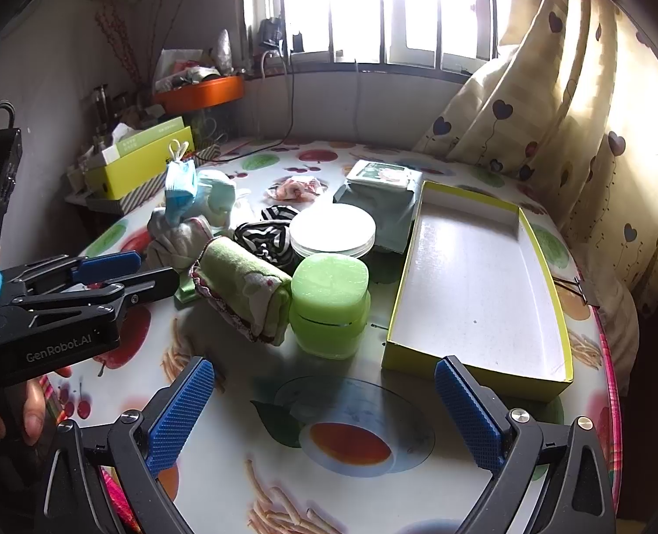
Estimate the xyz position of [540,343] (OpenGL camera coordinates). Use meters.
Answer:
(0.194, -0.067, -0.182)

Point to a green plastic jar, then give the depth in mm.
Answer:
(330,308), 154 mm

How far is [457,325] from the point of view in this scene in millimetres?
204

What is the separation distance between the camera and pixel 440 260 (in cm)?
26.7

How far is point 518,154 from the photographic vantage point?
46.2 cm

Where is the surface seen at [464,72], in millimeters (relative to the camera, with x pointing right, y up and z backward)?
(340, 493, -478)

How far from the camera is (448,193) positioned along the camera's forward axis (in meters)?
0.35

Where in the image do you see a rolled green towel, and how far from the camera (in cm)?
(245,286), 18.1 cm

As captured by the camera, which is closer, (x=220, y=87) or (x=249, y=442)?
(x=249, y=442)

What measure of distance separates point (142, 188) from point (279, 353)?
47.5 centimetres

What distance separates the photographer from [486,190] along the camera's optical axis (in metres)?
0.43

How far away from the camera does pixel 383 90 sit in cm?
57.0

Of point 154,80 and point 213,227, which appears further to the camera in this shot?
point 154,80

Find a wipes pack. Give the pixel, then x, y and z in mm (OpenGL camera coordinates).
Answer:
(376, 174), at (52, 101, -279)

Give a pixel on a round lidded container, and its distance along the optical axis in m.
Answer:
(332, 229), 0.211 m

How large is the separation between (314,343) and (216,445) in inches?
3.91

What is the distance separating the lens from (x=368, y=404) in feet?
0.53

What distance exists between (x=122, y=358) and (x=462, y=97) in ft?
2.45

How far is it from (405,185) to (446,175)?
10.96 inches

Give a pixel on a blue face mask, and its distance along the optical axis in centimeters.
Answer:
(179, 194), 23.0 centimeters

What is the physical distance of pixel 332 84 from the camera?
23.76 inches

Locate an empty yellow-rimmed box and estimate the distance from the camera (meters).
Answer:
[476,286], 0.238 meters

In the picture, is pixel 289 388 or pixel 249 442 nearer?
pixel 249 442
